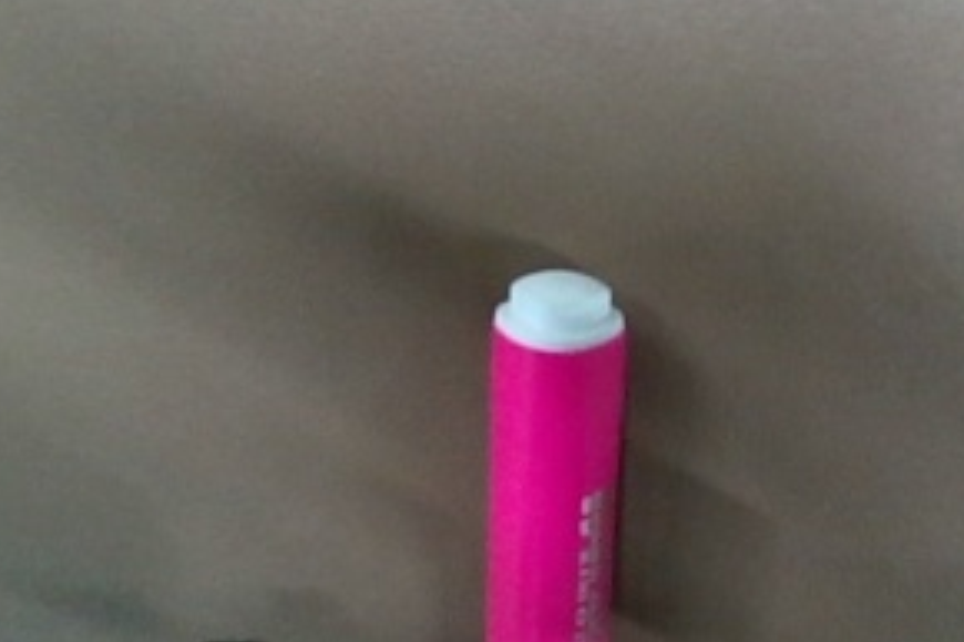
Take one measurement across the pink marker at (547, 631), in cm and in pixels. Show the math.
Actual size ≈ 1.5 cm
Opposite edges: (488, 631), (611, 633)
Apparent size = √((611 − 488)² + (633 − 631)²) = 123 px
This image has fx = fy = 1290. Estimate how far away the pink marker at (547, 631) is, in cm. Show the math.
Depth = focal length × actual size / apparent size = 1290 × 1.5 / 123 = 15.7 cm
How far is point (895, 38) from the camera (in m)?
0.14
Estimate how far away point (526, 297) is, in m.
0.15
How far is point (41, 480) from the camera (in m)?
0.16
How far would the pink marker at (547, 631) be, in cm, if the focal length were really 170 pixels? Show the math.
Depth = focal length × actual size / apparent size = 170 × 1.5 / 123 = 2.1 cm
